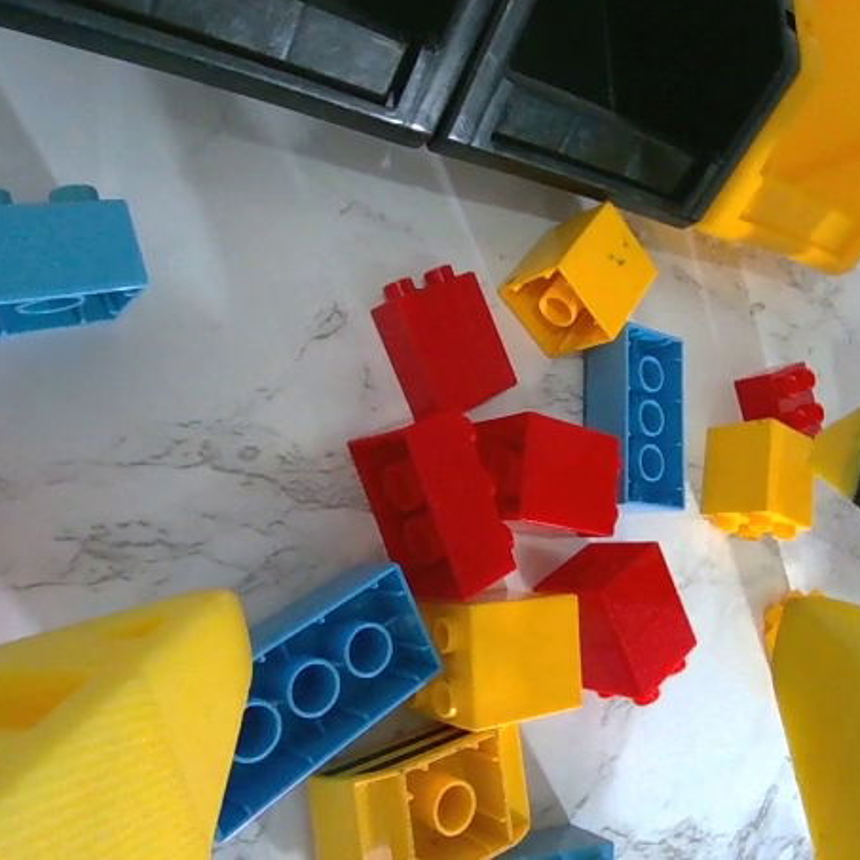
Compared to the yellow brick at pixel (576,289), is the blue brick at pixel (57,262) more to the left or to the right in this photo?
Left
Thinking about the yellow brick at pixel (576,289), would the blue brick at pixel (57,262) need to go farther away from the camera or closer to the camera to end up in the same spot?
Farther
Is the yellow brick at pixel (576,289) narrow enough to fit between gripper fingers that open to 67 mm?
Yes
